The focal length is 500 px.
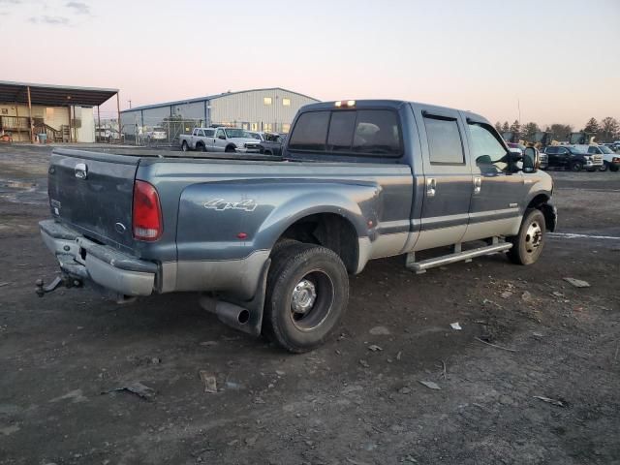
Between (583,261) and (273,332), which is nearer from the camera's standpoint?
(273,332)

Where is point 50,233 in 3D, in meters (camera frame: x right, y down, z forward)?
(-2.08, 0.01, 3.99)

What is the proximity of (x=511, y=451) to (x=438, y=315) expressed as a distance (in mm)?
2203

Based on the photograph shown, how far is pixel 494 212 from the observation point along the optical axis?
590 centimetres

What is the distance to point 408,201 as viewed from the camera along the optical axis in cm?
468

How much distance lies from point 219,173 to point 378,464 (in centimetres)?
199

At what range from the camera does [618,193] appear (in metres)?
17.8

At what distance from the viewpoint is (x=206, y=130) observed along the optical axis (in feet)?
101

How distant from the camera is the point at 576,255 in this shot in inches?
299

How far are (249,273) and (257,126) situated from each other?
54.9 meters

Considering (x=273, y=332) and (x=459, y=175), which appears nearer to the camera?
(x=273, y=332)

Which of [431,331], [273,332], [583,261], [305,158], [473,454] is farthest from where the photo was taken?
[583,261]

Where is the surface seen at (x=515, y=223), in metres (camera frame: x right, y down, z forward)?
(2.64, -0.12, 6.37)

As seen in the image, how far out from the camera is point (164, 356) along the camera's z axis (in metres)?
3.79

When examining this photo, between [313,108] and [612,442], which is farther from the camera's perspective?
[313,108]

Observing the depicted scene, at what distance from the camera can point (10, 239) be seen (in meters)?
7.33

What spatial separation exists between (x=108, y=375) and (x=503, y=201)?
473cm

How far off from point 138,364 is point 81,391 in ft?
1.54

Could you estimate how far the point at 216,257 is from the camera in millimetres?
3314

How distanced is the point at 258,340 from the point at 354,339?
0.81 m

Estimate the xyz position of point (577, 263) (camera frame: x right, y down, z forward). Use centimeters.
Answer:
(383, 44, 711)

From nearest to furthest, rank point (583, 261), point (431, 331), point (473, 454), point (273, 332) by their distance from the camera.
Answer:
1. point (473, 454)
2. point (273, 332)
3. point (431, 331)
4. point (583, 261)

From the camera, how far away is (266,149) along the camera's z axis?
12.3 m
